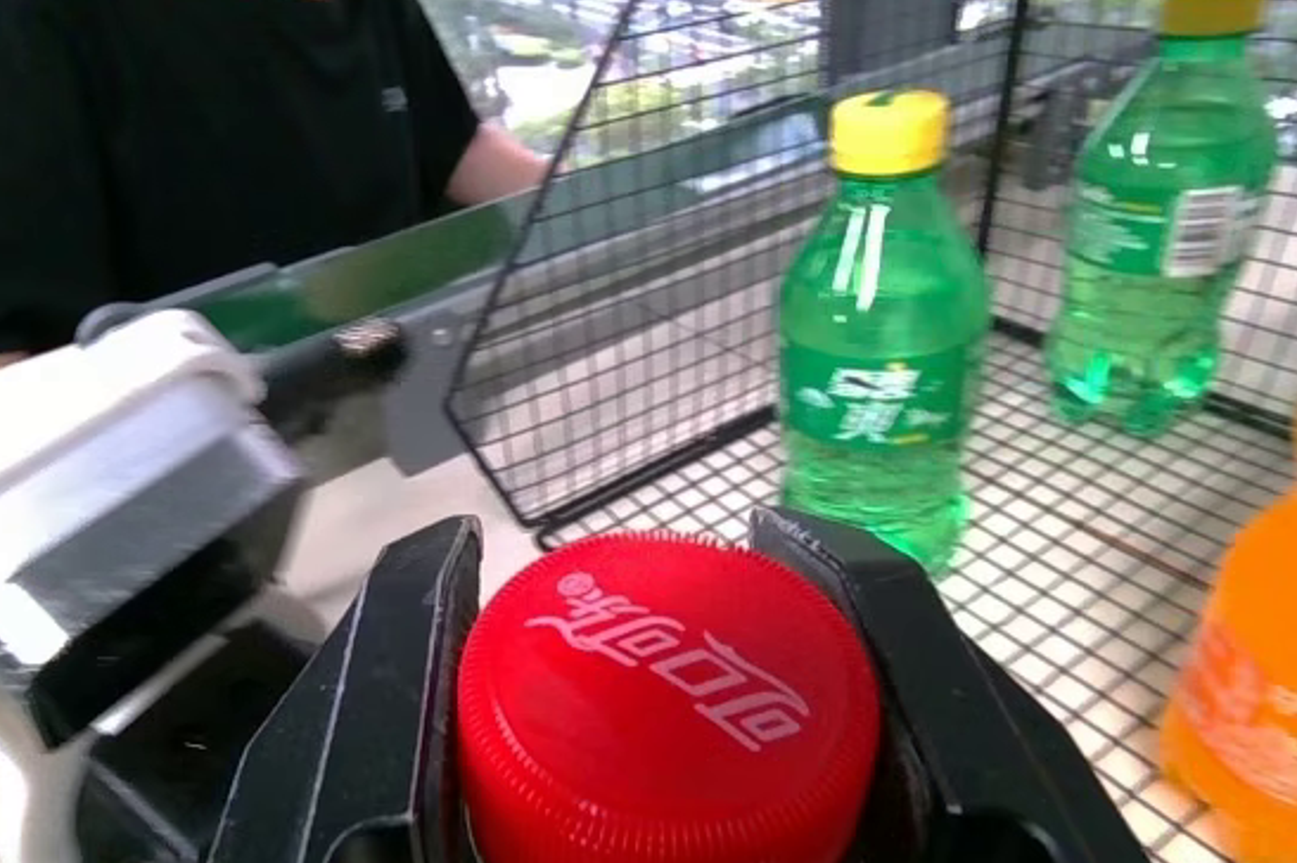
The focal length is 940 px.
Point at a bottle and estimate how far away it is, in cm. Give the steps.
Pixel: (887, 292)
Endpoints: (781, 331), (987, 331)
Size in pixels = 987 - 781 = 206 px
True size ≈ 5.6 cm
Distance from the camera = focal length * true size / size in pixels = 940 * 5.6 / 206 = 25.6 cm
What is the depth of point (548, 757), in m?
0.063
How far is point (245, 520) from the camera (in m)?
0.113
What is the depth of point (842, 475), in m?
0.281
